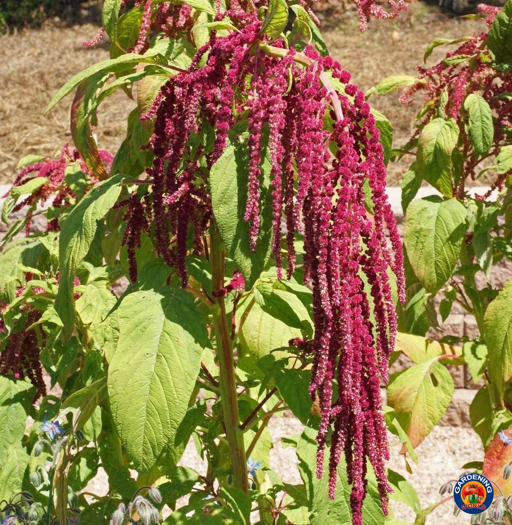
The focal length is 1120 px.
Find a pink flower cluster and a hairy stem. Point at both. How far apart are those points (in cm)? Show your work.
Pink flower cluster: at (304, 210), depth ≈ 94.1 cm
Hairy stem: at (227, 369), depth ≈ 113.7 cm
Difference in the image plane ≈ 16.8 cm
Depth difference = 113.7 − 94.1 = 19.6 cm
Straight-line distance = √(difference in the image plane² + depth difference²) = √(16.8² + 19.6²) = 25.8 cm
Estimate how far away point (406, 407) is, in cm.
141.5
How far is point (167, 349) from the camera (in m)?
0.993
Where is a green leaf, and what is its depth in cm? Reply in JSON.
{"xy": [154, 370], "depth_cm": 98.4}
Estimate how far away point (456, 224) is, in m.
1.418
